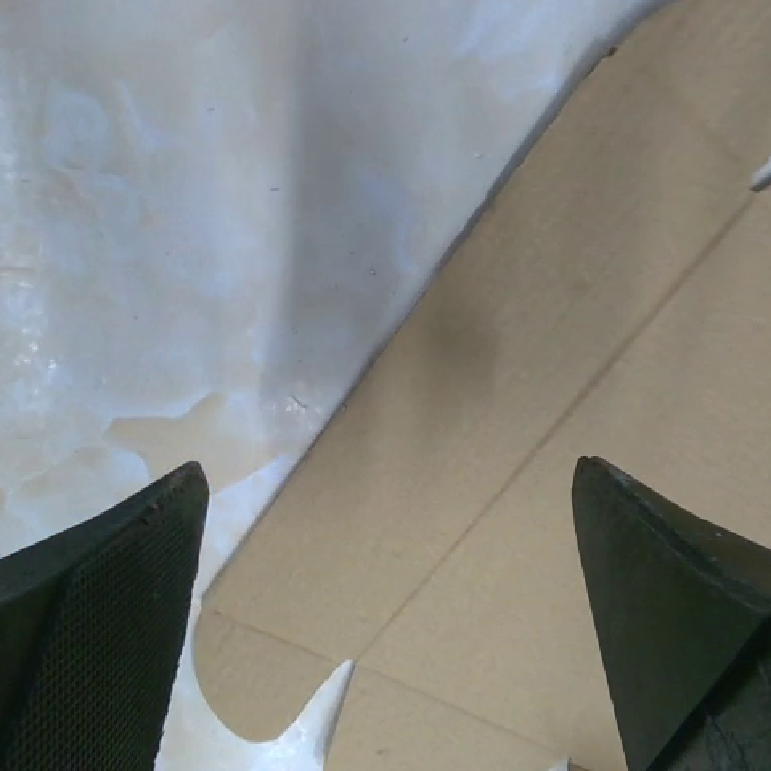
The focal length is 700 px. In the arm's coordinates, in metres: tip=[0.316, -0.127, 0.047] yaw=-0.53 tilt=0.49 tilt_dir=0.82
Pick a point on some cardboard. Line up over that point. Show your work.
Cardboard: at (678, 325)
Going straight down, the gripper lands at: (379, 414)
Offset right in the image: about 0.076 m
Offset up in the image: about 0.023 m
Image right, in the arm's axes = (cos(yaw), sin(yaw)) = (cos(-0.53), sin(-0.53)) = (0.863, -0.506)
Image up, in the arm's axes = (-sin(yaw), cos(yaw)) = (0.506, 0.863)
Move = offset right * image right + offset up * image up = 0.076 * (0.863, -0.506) + 0.023 * (0.506, 0.863) = (0.077, -0.019) m
Goal = tip + move = (0.316, -0.127) + (0.077, -0.019) = (0.393, -0.146) m
Length of the move = sqrt(0.077^2 + (-0.019)^2) = 0.079 m
Lined up before the move (within 0.02 m)? 0.079 >= 0.02, so no
